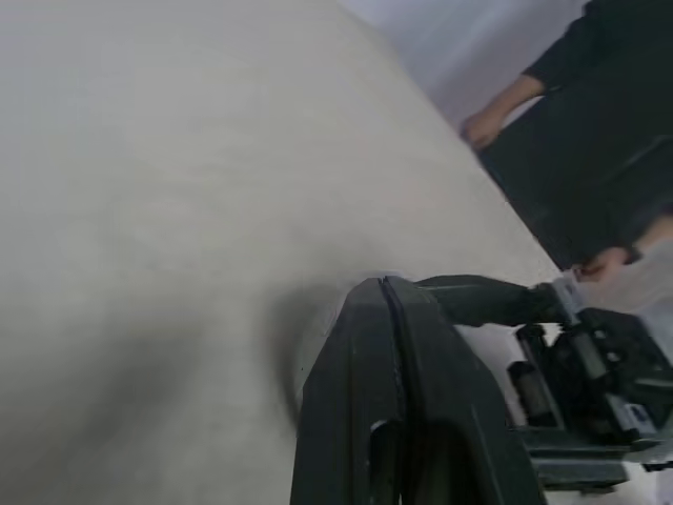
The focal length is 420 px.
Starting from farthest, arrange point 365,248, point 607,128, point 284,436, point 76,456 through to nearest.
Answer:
point 607,128
point 365,248
point 284,436
point 76,456

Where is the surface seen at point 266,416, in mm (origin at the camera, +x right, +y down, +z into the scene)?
(-24, 56, 143)

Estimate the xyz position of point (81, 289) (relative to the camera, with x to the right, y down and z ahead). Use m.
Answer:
(-0.080, 0.011, 0.129)

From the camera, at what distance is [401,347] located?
0.231ft

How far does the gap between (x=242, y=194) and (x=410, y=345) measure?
0.529 ft

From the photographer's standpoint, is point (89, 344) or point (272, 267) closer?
point (89, 344)

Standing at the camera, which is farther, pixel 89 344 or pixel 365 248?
pixel 365 248

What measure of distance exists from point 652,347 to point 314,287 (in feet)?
0.475

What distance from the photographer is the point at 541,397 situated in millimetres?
177

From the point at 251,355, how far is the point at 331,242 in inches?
3.86

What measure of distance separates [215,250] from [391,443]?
133 mm

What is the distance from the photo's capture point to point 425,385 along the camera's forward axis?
61 millimetres

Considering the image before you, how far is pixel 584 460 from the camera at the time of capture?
142 mm

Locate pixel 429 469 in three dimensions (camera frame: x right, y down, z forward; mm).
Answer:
(14, 32, 60)

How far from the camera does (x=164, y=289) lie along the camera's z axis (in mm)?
148

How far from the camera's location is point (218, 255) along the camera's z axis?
17.5 centimetres

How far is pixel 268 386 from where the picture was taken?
15.1cm

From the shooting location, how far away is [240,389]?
0.143 metres

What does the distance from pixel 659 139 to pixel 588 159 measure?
0.451ft

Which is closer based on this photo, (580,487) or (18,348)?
(18,348)

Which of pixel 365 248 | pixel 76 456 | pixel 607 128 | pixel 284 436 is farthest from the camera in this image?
pixel 607 128

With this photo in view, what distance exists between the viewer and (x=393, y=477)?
0.062 metres

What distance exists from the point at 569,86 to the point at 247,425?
3.392 feet
